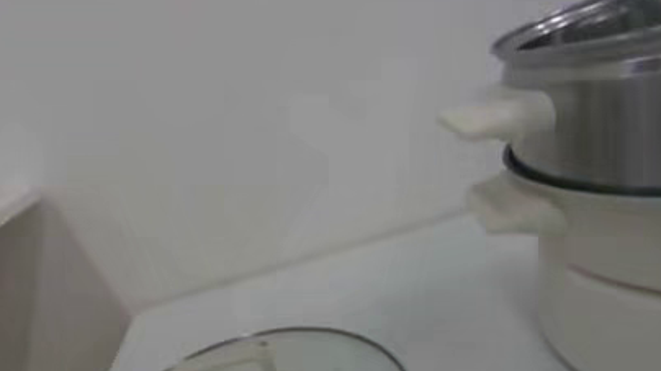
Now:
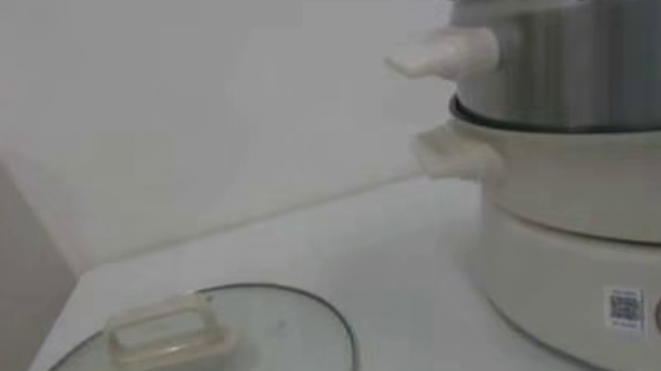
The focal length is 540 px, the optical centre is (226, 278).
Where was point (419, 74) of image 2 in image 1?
[476, 137]
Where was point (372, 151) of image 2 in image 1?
[419, 190]
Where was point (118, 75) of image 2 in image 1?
[170, 127]
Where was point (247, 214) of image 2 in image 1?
[296, 255]
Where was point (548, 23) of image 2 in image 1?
[605, 91]
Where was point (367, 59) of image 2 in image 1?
[412, 102]
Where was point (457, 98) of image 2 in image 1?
[511, 150]
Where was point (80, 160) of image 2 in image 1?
[134, 207]
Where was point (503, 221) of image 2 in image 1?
[564, 273]
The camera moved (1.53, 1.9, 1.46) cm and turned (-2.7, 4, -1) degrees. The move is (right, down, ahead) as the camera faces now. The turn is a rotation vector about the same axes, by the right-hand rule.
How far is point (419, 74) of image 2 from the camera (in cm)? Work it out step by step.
In image 1: (476, 137)
Lens distortion: small
Corrected for the turn = (476, 137) rotated by (2.7, -4, 1) degrees = (437, 118)
Shift in y = 118 - 74 = 44 px
Pixels from centre = 118 - 278 = -160 px
Depth = (focal length * move down - pixels from centre * move ahead) / shift = (540 * 1.9 - (-160) * 1.46) / 44 = (1026 - (-233.6)) / 44 = 1259.6 / 44 = 28.6 cm
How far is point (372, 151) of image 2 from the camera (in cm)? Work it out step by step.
In image 1: (419, 190)
Lens distortion: small
Corrected for the turn = (419, 190) rotated by (2.7, -4, 1) degrees = (381, 169)
Shift in y = 169 - 151 = 18 px
Pixels from centre = 169 - 278 = -109 px
Depth = (focal length * move down - pixels from centre * move ahead) / shift = (540 * 1.9 - (-109) * 1.46) / 18 = (1026 - (-159.14)) / 18 = 1185.14 / 18 = 65.8 cm
